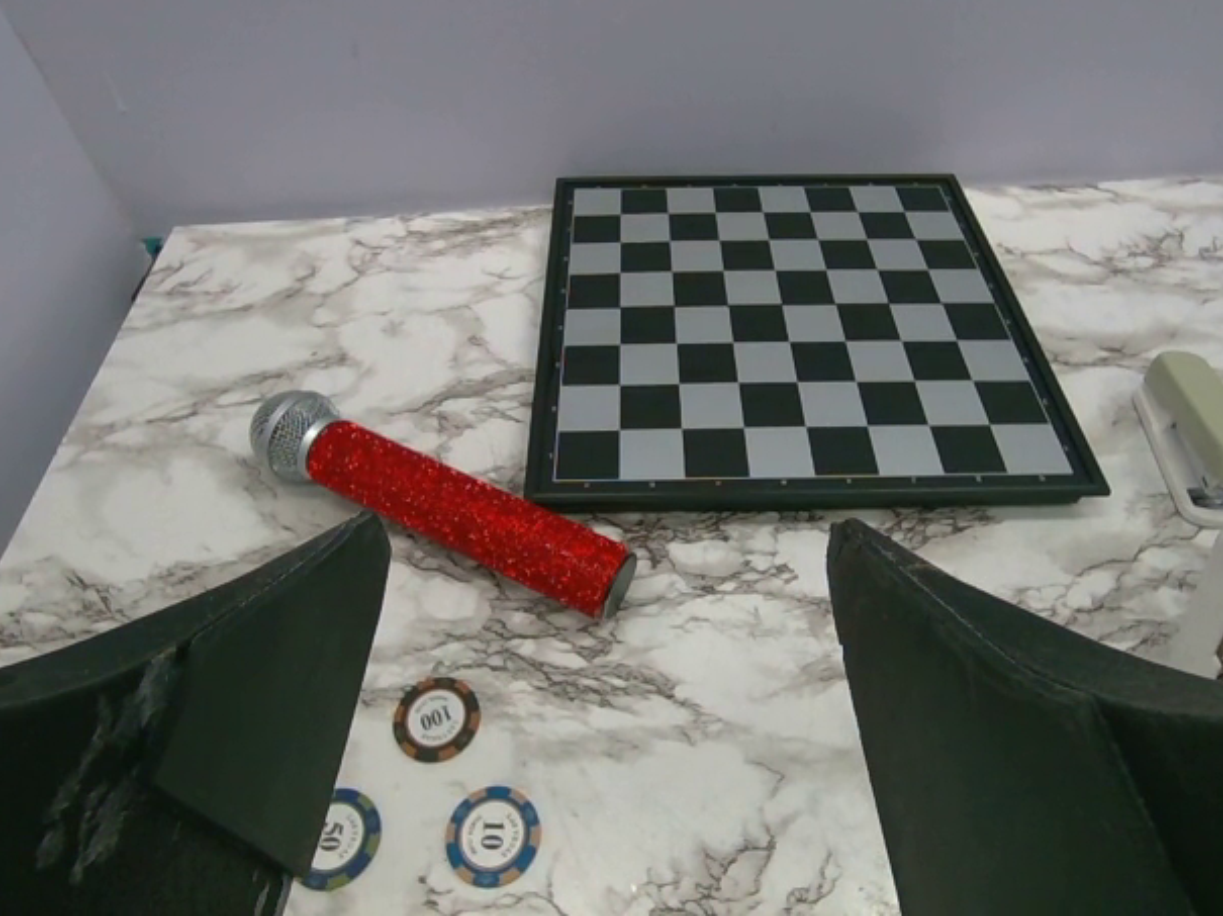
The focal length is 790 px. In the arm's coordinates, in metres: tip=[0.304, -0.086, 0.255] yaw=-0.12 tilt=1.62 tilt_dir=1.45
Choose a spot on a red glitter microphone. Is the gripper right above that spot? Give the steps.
Red glitter microphone: at (302, 439)
Going straight down, the gripper lands at: (622, 878)
Error right in the picture ≈ -0.175 m
Error up in the picture ≈ 0.203 m
Picture right, in the arm's axes = (cos(yaw), sin(yaw)) = (cos(-0.12), sin(-0.12)) = (0.993, -0.120)
Picture up, in the arm's axes = (-sin(yaw), cos(yaw)) = (0.120, 0.993)
Move = error right · picture right + error up · picture up = -0.175 · (0.993, -0.120) + 0.203 · (0.120, 0.993) = (-0.149, 0.223) m
New position = tip + move = (0.304, -0.086) + (-0.149, 0.223) = (0.155, 0.137) m
Distance to move = √((-0.149)² + 0.223²) = 0.268 m
Lined up (within 0.02 m)? 0.268 ≥ 0.02, so no
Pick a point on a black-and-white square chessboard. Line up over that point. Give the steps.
Black-and-white square chessboard: at (765, 340)
Going straight down, the gripper lands at: (622, 878)
Error right in the picture ≈ 0.088 m
Error up in the picture ≈ 0.299 m
Picture right, in the arm's axes = (cos(yaw), sin(yaw)) = (cos(-0.12), sin(-0.12)) = (0.993, -0.120)
Picture up, in the arm's axes = (-sin(yaw), cos(yaw)) = (0.120, 0.993)
Move = error right · picture right + error up · picture up = 0.088 · (0.993, -0.120) + 0.299 · (0.120, 0.993) = (0.123, 0.286) m
New position = tip + move = (0.304, -0.086) + (0.123, 0.286) = (0.427, 0.200) m
Distance to move = √(0.123² + 0.286²) = 0.311 m
Already lined up (within 0.02 m)? 0.311 ≥ 0.02, so no
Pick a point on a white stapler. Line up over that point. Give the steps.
White stapler: at (1209, 449)
Going straight down, the gripper lands at: (622, 878)
Error right in the picture ≈ 0.309 m
Error up in the picture ≈ 0.187 m
Picture right, in the arm's axes = (cos(yaw), sin(yaw)) = (cos(-0.12), sin(-0.12)) = (0.993, -0.120)
Picture up, in the arm's axes = (-sin(yaw), cos(yaw)) = (0.120, 0.993)
Move = error right · picture right + error up · picture up = 0.309 · (0.993, -0.120) + 0.187 · (0.120, 0.993) = (0.329, 0.149) m
New position = tip + move = (0.304, -0.086) + (0.329, 0.149) = (0.633, 0.063) m
Distance to move = √(0.329² + 0.149²) = 0.361 m
Already lined up (within 0.02 m)? 0.361 ≥ 0.02, so no
